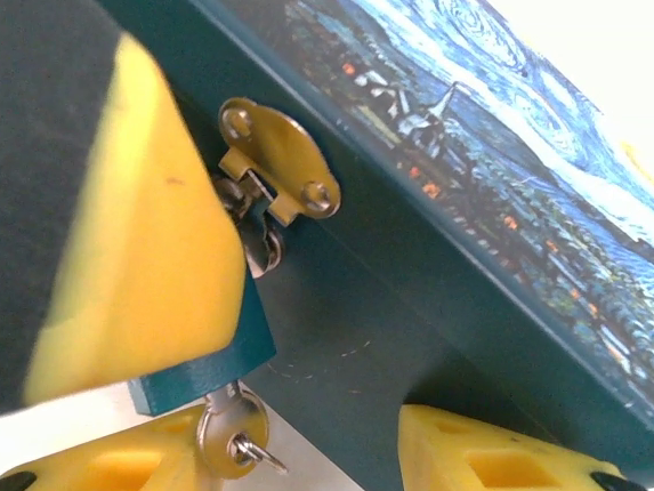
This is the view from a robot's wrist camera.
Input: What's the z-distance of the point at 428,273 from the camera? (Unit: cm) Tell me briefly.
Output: About 6.8 centimeters.
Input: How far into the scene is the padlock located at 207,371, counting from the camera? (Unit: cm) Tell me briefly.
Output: 6.5 centimeters from the camera.
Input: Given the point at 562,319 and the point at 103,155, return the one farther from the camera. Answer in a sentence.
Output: The point at 562,319 is further.
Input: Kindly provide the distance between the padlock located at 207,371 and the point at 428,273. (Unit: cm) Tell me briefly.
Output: Close to 3.6 centimeters.
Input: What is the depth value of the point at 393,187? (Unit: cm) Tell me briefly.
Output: Depth: 6.4 centimeters.
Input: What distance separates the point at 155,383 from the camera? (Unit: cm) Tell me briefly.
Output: Close to 6.1 centimeters.
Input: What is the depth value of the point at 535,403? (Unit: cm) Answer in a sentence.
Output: The camera is 7.3 centimeters from the point at 535,403.
